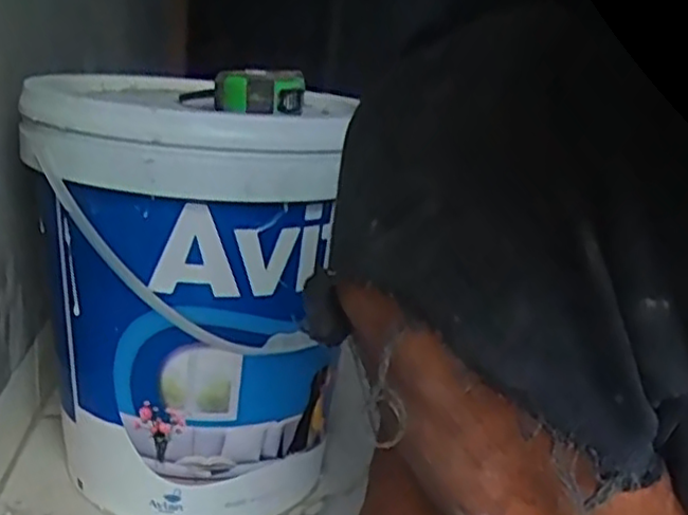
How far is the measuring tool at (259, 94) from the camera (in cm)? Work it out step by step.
Edge pixels: (214, 91), (304, 92)
Actual size across the line of sight ≈ 7.9 cm
Apparent size = √((304 − 214)² + (92 − 91)²) = 90 px
Focal length ≈ 730 px
Distance = focal length × actual size / apparent size = 730 × 7.9 / 90 = 64.1 cm
